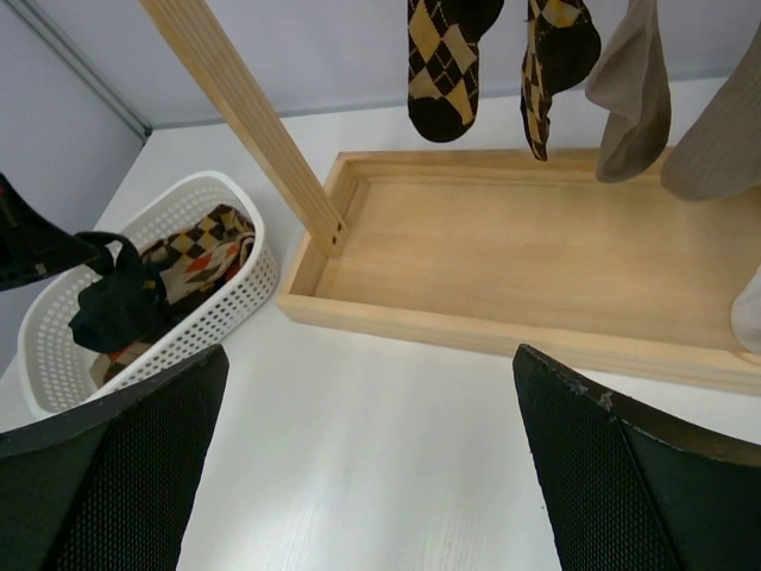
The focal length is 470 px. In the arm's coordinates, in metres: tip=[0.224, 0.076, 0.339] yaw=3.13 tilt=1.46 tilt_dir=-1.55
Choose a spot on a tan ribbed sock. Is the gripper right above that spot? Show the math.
Tan ribbed sock: pixel (627, 82)
Going straight down, the gripper lands at: (492, 504)
Error right in the image: about 0.139 m
Error up in the image: about 0.195 m
Image right, in the arm's axes = (cos(yaw), sin(yaw)) = (cos(3.13), sin(3.13)) = (-1.000, 0.012)
Image up, in the arm's axes = (-sin(yaw), cos(yaw)) = (-0.012, -1.000)
Move = error right * image right + error up * image up = 0.139 * (-1.000, 0.012) + 0.195 * (-0.012, -1.000) = (-0.141, -0.193) m
Goal = tip + move = (0.224, 0.076) + (-0.141, -0.193) = (0.083, -0.117) m
Distance to move = sqrt((-0.141)^2 + (-0.193)^2) = 0.239 m
Lined up (within 0.02 m)? 0.239 >= 0.02, so no
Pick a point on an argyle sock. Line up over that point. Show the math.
Argyle sock: pixel (561, 56)
Going straight down, the gripper lands at: (492, 504)
Error right in the image: about 0.107 m
Error up in the image: about 0.230 m
Image right, in the arm's axes = (cos(yaw), sin(yaw)) = (cos(3.13), sin(3.13)) = (-1.000, 0.012)
Image up, in the arm's axes = (-sin(yaw), cos(yaw)) = (-0.012, -1.000)
Move = error right * image right + error up * image up = 0.107 * (-1.000, 0.012) + 0.230 * (-0.012, -1.000) = (-0.110, -0.229) m
Goal = tip + move = (0.224, 0.076) + (-0.110, -0.229) = (0.114, -0.153) m
Distance to move = sqrt((-0.110)^2 + (-0.229)^2) = 0.254 m
Lined up to begin with (within 0.02 m)? 0.254 >= 0.02, so no
